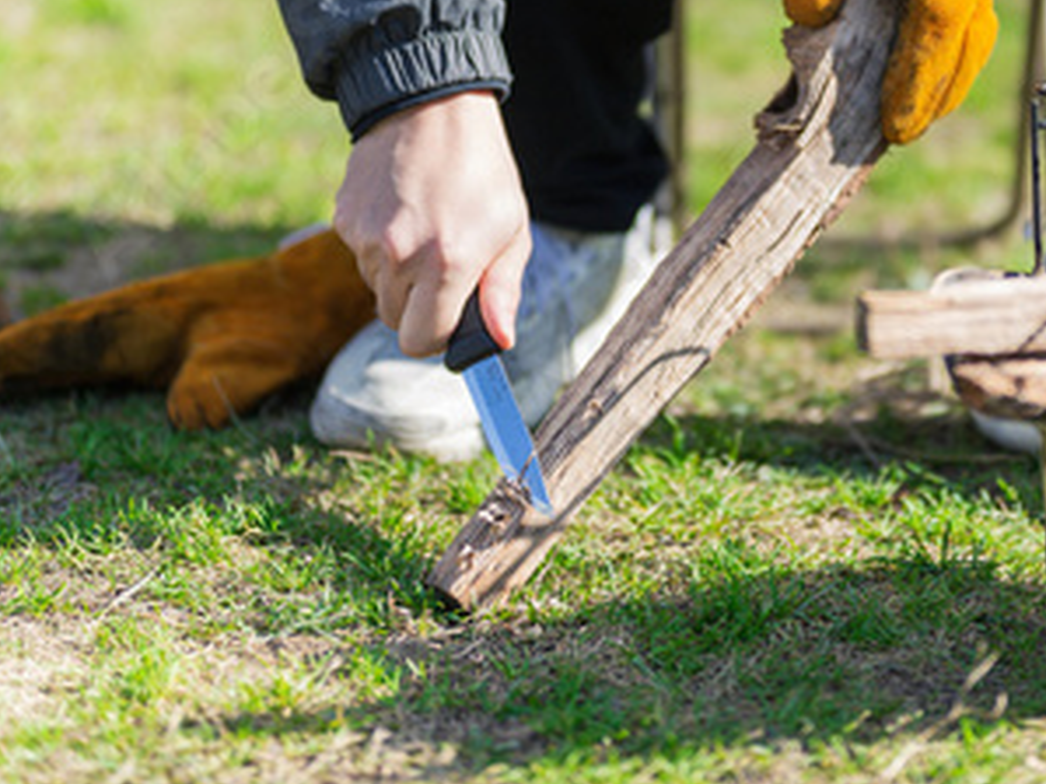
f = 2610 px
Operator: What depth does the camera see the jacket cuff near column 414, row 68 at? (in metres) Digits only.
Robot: 1.255
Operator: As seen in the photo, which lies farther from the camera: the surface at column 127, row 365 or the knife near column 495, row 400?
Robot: surface at column 127, row 365
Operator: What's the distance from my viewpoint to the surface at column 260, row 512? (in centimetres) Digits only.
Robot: 141.2
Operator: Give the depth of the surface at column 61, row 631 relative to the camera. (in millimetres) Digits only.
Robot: 1290
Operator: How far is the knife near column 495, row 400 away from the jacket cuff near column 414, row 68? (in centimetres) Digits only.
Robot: 17.0
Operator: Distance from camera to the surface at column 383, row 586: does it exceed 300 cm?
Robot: no
